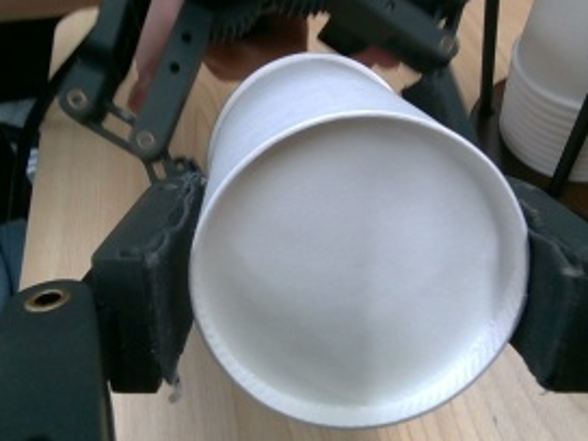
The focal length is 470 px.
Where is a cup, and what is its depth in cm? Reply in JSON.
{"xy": [362, 279], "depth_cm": 7.8}
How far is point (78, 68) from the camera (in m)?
0.133
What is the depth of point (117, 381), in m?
0.072
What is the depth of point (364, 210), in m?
0.075
